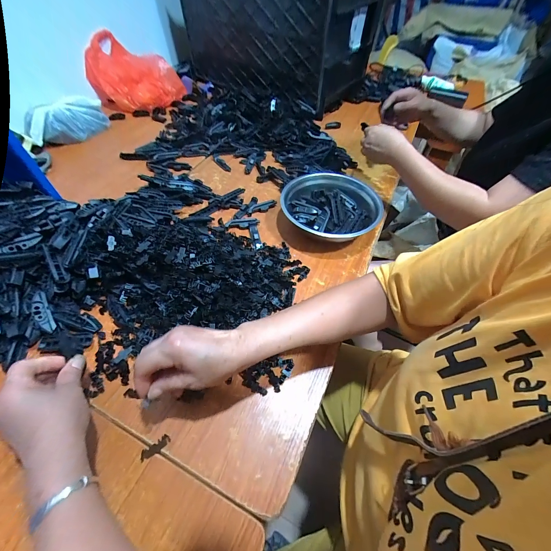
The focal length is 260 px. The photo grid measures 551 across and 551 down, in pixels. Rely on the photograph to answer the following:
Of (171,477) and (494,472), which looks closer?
(494,472)

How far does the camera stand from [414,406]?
0.259 m

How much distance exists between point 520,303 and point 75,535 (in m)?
0.388

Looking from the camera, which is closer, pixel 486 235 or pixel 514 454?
pixel 514 454

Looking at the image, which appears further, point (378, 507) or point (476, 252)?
point (378, 507)

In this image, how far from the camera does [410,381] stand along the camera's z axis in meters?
0.272

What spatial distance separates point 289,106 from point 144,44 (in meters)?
0.740

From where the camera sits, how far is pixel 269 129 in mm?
787

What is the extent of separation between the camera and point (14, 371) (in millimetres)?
287

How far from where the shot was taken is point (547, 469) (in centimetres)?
14.0

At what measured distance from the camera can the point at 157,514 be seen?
0.293 meters

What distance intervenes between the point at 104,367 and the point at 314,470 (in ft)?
2.332

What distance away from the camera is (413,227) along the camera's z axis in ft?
2.297

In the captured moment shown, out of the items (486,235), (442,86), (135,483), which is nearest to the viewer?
(486,235)

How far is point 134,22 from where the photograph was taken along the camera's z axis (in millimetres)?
1041

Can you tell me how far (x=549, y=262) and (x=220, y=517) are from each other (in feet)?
1.278

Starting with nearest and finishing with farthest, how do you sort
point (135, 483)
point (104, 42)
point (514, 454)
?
point (514, 454) → point (135, 483) → point (104, 42)

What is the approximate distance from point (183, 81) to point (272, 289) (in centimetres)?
104.1

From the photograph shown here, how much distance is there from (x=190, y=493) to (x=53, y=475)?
143mm

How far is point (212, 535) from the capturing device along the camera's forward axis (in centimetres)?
28.4

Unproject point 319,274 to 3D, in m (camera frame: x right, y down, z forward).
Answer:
(0.082, -0.002, 0.501)

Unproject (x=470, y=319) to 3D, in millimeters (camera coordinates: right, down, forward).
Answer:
(183, 41, 249)

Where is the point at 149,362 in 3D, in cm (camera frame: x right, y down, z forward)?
(-13.4, 9.2, 28.2)
